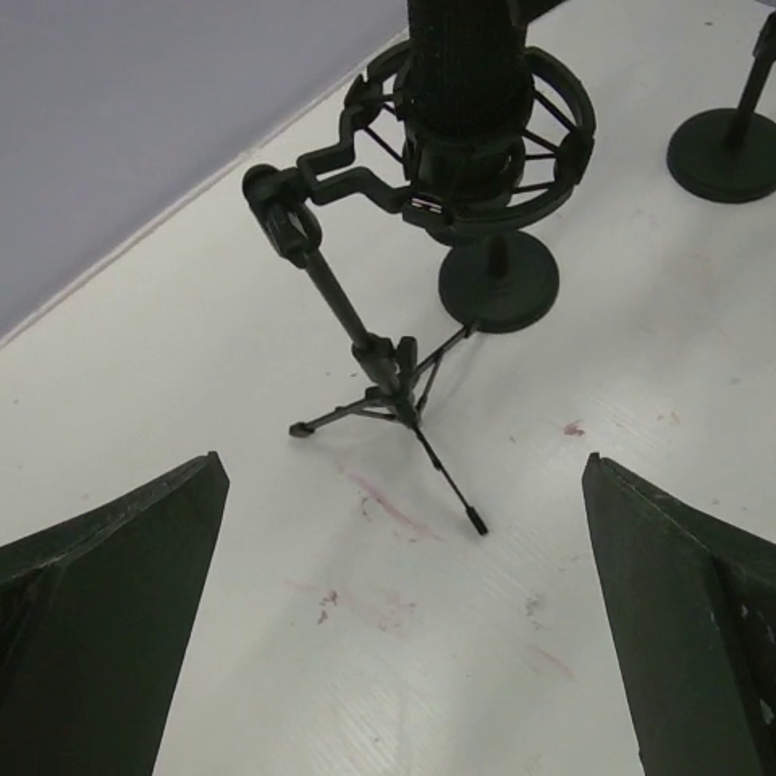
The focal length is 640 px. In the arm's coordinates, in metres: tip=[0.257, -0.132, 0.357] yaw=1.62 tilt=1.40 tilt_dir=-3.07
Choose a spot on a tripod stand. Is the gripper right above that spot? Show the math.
Tripod stand: pixel (379, 354)
Where the gripper would land: (483, 663)
Error right in the picture: about -0.052 m
Error up in the picture: about 0.169 m
Picture right, in the arm's axes = (cos(yaw), sin(yaw)) = (cos(1.62), sin(1.62)) = (-0.049, 0.999)
Picture up, in the arm's axes = (-sin(yaw), cos(yaw)) = (-0.999, -0.049)
Move = error right * picture right + error up * picture up = -0.052 * (-0.049, 0.999) + 0.169 * (-0.999, -0.049) = (-0.166, -0.060) m
New position = tip + move = (0.257, -0.132) + (-0.166, -0.060) = (0.091, -0.192) m
Distance to move = sqrt((-0.166)^2 + (-0.060)^2) = 0.177 m
Lined up (within 0.02 m)? 0.177 >= 0.02, so no
